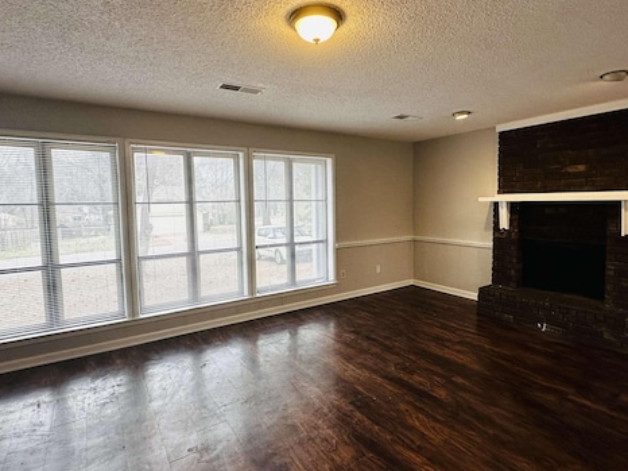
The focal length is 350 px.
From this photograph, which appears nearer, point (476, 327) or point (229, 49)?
point (229, 49)

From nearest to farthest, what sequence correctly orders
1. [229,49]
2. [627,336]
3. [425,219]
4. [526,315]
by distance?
[229,49] → [627,336] → [526,315] → [425,219]

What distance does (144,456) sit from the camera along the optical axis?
7.23 feet

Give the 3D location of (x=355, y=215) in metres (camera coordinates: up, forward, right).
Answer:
(0.33, 5.57, 0.66)

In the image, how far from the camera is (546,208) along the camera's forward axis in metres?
4.41

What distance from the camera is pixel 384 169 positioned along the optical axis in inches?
230

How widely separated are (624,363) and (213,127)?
4851 mm

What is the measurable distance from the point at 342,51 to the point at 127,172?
2.65 metres

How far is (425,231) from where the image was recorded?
608 centimetres

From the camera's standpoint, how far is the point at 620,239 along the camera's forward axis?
366 cm

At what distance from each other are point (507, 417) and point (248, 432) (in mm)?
1770

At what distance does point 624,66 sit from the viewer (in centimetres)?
264

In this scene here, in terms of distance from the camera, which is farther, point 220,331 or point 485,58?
point 220,331

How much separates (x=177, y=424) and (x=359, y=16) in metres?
2.86

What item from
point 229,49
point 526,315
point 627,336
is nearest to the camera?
point 229,49

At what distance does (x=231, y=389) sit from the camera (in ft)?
9.68

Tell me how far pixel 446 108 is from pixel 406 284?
3280mm

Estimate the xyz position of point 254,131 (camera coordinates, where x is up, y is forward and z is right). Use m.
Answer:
(1.34, 4.57, -0.76)

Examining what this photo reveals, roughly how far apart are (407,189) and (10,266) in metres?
5.37

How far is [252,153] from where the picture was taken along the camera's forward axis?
456cm

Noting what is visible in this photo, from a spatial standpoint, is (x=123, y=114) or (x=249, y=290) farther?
(x=249, y=290)

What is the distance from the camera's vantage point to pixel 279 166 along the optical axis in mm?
4880

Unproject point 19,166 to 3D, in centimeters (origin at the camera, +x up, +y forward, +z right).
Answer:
(64, 337, -273)
